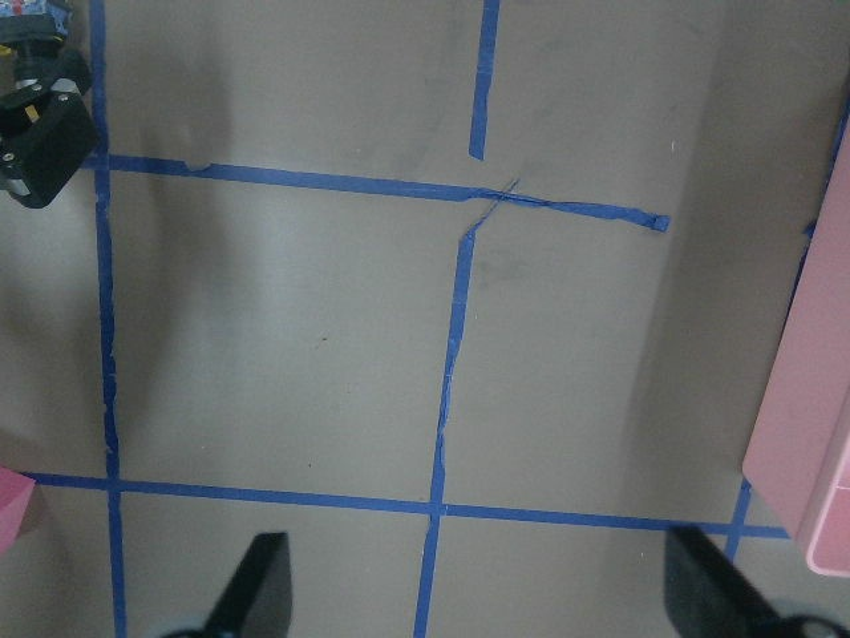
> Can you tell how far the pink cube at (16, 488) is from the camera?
44.1 centimetres.
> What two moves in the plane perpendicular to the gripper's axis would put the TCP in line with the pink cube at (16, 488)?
Left by 31.0 centimetres, then down by 9.1 centimetres.
